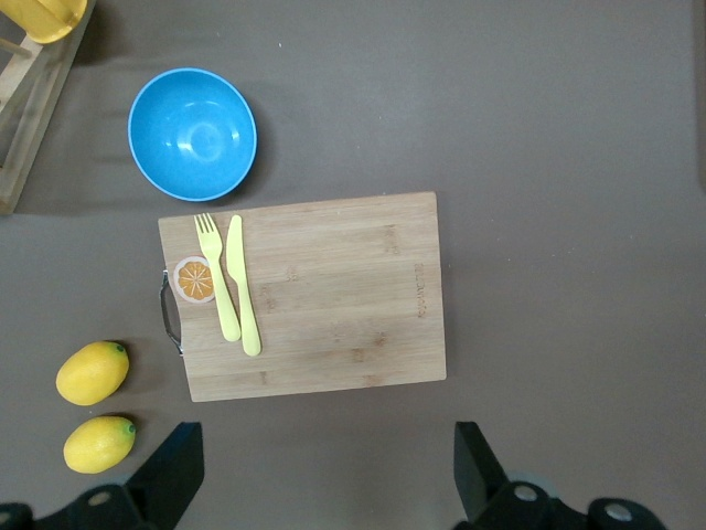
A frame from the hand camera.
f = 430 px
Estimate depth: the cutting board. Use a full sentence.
The distance between the lens and the cutting board is 20.3 inches.
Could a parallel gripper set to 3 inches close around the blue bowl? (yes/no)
no
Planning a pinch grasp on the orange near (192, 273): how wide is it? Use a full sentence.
Measured across, the orange near (192, 273) comes to 1.8 inches.
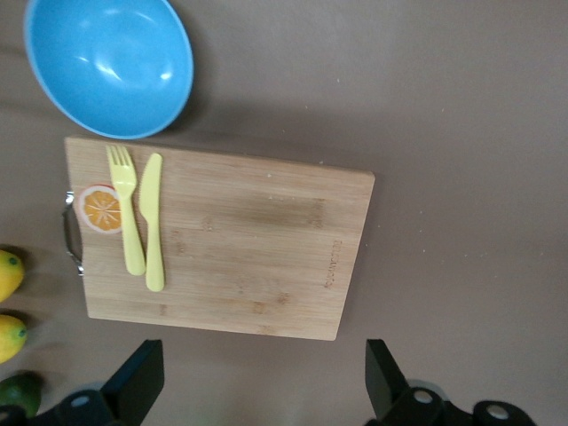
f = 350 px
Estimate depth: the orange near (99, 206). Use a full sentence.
The distance between the lens and the orange near (99, 206) is 14.9 inches.
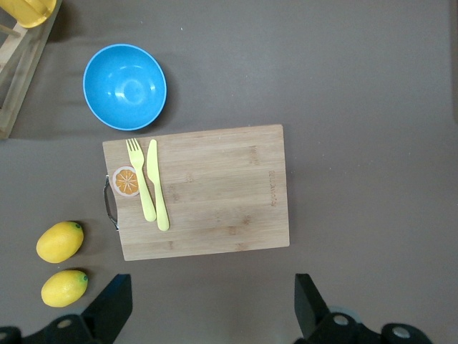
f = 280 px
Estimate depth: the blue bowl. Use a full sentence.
The distance between the lens and the blue bowl is 19.0 inches.
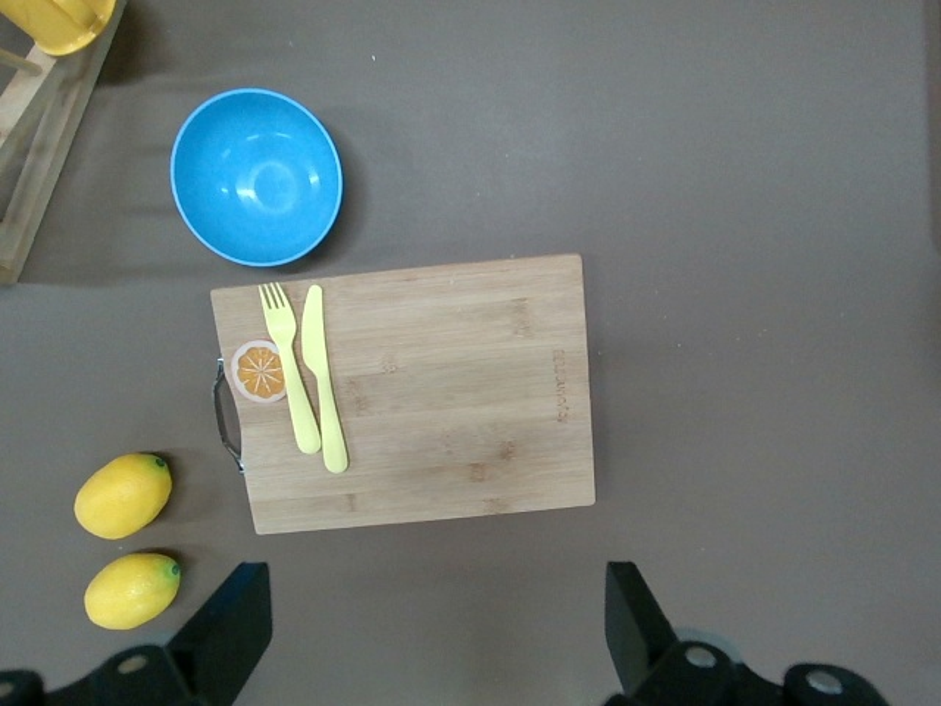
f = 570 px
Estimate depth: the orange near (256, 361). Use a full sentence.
The distance between the lens and the orange near (256, 361) is 20.1 inches.
